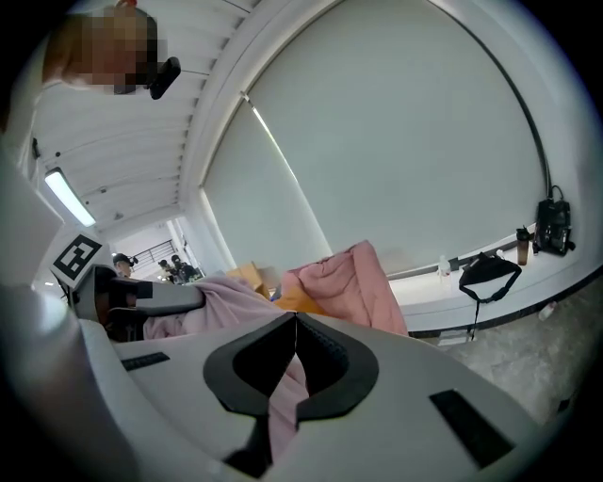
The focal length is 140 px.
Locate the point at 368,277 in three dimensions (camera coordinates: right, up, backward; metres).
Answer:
(0.351, -0.184, -0.678)

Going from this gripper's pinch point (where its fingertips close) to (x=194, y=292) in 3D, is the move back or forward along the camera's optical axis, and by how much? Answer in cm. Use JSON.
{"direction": "forward", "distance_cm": 3.0}

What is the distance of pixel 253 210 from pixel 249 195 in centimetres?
17.1

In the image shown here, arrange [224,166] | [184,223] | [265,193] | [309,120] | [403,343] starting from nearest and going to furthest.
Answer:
[403,343]
[309,120]
[265,193]
[224,166]
[184,223]

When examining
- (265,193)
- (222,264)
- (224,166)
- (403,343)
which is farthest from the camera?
(222,264)

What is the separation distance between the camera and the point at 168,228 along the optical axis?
4.433m

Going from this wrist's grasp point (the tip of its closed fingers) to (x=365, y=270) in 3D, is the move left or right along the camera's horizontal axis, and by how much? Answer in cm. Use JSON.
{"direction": "right", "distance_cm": 35.0}

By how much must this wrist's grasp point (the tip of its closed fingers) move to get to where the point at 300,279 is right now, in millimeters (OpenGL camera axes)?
(4, -202, -835)

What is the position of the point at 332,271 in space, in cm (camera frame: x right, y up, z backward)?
(19.2, -18.4, -84.3)

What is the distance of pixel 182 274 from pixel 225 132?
2578mm

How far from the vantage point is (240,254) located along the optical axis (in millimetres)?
1954

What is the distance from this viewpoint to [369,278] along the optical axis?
2.202 feet

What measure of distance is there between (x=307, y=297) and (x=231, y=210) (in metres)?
1.515

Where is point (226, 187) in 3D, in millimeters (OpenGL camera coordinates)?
(-938, 683, -1627)

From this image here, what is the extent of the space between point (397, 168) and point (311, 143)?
0.602 metres

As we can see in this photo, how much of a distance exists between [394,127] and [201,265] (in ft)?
13.018

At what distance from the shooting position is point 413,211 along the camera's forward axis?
2.374ft

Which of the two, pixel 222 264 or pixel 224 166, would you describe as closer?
pixel 224 166

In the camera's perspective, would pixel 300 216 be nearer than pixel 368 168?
No

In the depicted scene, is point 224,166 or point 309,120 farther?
point 224,166

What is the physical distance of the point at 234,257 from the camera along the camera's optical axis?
211.0cm

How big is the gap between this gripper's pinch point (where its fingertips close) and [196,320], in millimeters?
122

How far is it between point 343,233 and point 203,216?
213.4 centimetres

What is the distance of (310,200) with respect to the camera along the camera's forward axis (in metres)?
1.073

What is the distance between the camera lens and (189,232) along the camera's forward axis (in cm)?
268.8

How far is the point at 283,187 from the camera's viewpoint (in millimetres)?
1177

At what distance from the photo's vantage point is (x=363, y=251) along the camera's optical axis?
2.476 ft
